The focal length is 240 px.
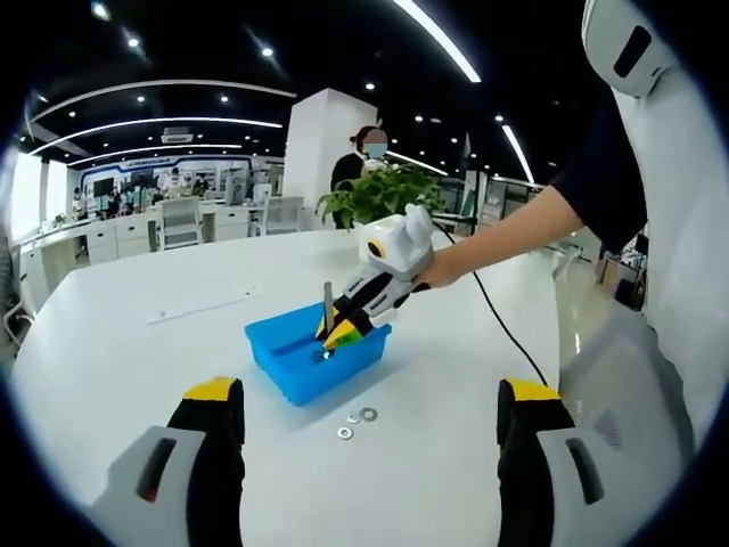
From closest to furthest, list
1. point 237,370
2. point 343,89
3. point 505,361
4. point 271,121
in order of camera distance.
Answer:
point 237,370, point 505,361, point 343,89, point 271,121

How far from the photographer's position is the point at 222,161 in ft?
15.481

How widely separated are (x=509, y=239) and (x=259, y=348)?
1.102 feet

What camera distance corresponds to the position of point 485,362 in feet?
1.101

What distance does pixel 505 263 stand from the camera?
1.056 meters

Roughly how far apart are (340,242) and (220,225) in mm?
1919

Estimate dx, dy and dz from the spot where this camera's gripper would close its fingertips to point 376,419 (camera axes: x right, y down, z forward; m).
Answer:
(0.004, 0.101, 0.113)

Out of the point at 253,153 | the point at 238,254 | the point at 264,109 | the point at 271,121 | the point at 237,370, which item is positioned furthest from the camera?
the point at 253,153

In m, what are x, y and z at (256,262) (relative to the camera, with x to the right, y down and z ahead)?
(-0.350, -0.036, 0.691)

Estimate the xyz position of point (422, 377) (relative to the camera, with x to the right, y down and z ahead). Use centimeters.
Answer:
(7.2, 14.2, 30.3)

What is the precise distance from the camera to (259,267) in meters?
0.652

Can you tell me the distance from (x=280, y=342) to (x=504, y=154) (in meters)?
5.735

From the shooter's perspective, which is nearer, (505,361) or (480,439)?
(480,439)

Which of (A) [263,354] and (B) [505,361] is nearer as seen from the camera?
(A) [263,354]

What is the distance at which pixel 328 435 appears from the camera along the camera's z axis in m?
0.201

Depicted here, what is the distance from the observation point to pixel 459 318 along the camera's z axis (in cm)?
48.1

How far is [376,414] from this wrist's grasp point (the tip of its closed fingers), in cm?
15.6

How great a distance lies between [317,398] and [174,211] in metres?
2.554

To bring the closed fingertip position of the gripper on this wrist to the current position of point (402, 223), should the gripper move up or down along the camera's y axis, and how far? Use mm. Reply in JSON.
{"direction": "up", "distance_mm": 117}

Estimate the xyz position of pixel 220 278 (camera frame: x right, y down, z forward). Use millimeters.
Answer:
(-387, 11, 539)

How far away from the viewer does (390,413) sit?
0.789 feet

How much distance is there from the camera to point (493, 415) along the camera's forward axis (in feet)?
0.756

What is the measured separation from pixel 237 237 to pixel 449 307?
2.554 metres

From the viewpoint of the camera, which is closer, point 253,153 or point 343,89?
point 343,89

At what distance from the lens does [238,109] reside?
335.6cm

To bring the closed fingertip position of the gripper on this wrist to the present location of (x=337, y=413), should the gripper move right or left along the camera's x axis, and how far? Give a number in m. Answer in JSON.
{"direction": "left", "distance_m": 0.039}

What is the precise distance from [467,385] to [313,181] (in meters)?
3.320
